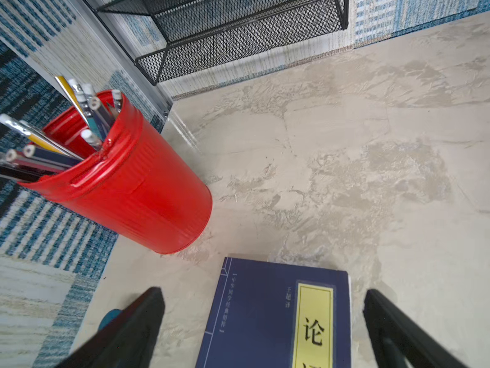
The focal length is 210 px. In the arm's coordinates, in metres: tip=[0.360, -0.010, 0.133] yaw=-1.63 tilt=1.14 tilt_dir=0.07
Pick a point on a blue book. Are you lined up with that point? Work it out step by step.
Blue book: pixel (267, 323)
Where the gripper would land if it went straight down: (299, 322)
Gap right in the image ≈ -0.027 m
Gap up in the image ≈ 0.000 m
Image right, in the arm's axes = (cos(yaw), sin(yaw)) = (cos(-1.63), sin(-1.63)) = (-0.059, -0.998)
Image up, in the arm's axes = (-sin(yaw), cos(yaw)) = (0.998, -0.059)
Move = gap right × image right + gap up × image up = -0.027 × (-0.059, -0.998) + 0.000 × (0.998, -0.059) = (0.002, 0.027) m
Goal = tip + move = (0.360, -0.010) + (0.002, 0.027) = (0.362, 0.017) m
Distance to move = √(0.002² + 0.027²) = 0.027 m
Lined up (within 0.02 m)? 0.027 ≥ 0.02, so no
